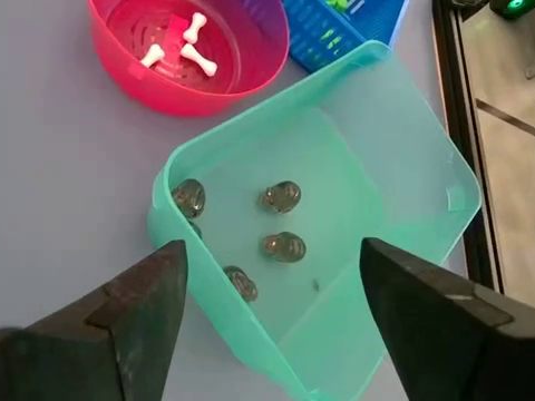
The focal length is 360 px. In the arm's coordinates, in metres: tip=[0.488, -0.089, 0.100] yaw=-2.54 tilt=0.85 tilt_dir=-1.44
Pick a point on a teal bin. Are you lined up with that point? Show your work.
Teal bin: at (344, 135)
Spot straight below the gripper: (225, 279)
Offset right in the image ~ 0.125 m
Offset up in the image ~ 0.128 m
Image right, in the arm's axes = (cos(yaw), sin(yaw)) = (cos(-2.54), sin(-2.54)) = (-0.824, -0.566)
Image up, in the arm's axes = (-sin(yaw), cos(yaw)) = (0.566, -0.824)
Move = offset right * image right + offset up * image up = 0.125 * (-0.824, -0.566) + 0.128 * (0.566, -0.824) = (-0.031, -0.176) m
New position = tip + move = (0.488, -0.089) + (-0.031, -0.176) = (0.457, -0.265) m
Length of the move = sqrt((-0.031)**2 + (-0.176)**2) = 0.179 m
Lined up (within 0.02 m)? 0.179 >= 0.02, so no
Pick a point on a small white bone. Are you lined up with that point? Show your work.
Small white bone: at (188, 51)
Spot straight below the gripper: (225, 279)
Offset right in the image ~ -0.007 m
Offset up in the image ~ 0.148 m
Image right, in the arm's axes = (cos(yaw), sin(yaw)) = (cos(-2.54), sin(-2.54)) = (-0.824, -0.566)
Image up, in the arm's axes = (-sin(yaw), cos(yaw)) = (0.566, -0.824)
Move = offset right * image right + offset up * image up = -0.007 * (-0.824, -0.566) + 0.148 * (0.566, -0.824) = (0.090, -0.118) m
New position = tip + move = (0.488, -0.089) + (0.090, -0.118) = (0.578, -0.207) m
Length of the move = sqrt(0.090**2 + (-0.118)**2) = 0.148 m
Lined up (within 0.02 m)? 0.148 >= 0.02, so no
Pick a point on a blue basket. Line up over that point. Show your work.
Blue basket: at (327, 31)
Spot straight below the gripper: (225, 279)
Offset right in the image ~ 0.078 m
Offset up in the image ~ 0.172 m
Image right, in the arm's axes = (cos(yaw), sin(yaw)) = (cos(-2.54), sin(-2.54)) = (-0.824, -0.566)
Image up, in the arm's axes = (-sin(yaw), cos(yaw)) = (0.566, -0.824)
Move = offset right * image right + offset up * image up = 0.078 * (-0.824, -0.566) + 0.172 * (0.566, -0.824) = (0.033, -0.186) m
New position = tip + move = (0.488, -0.089) + (0.033, -0.186) = (0.521, -0.275) m
Length of the move = sqrt(0.033**2 + (-0.186)**2) = 0.189 m
Lined up before the move (within 0.02 m)? 0.189 >= 0.02, so no
